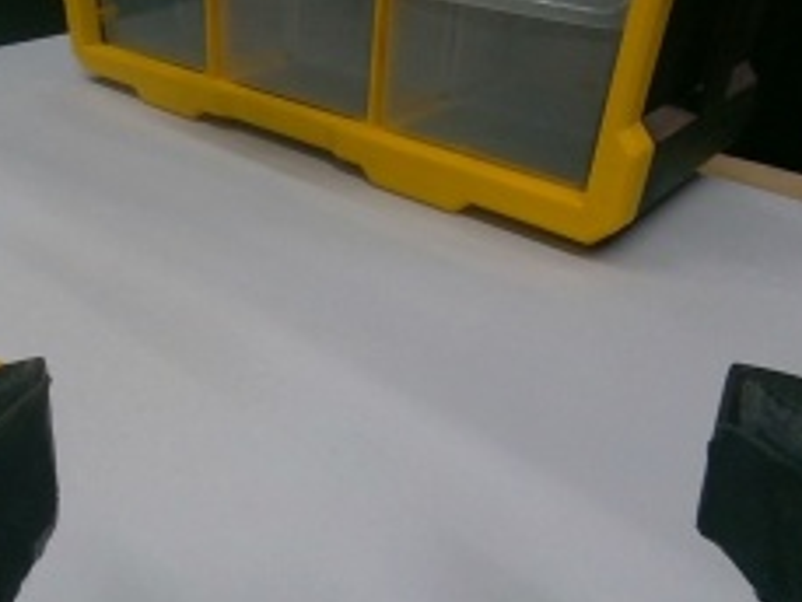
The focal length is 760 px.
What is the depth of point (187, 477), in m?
0.218
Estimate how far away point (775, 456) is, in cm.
7.7
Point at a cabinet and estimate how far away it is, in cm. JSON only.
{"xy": [383, 57], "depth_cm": 36.5}
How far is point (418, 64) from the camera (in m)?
0.354
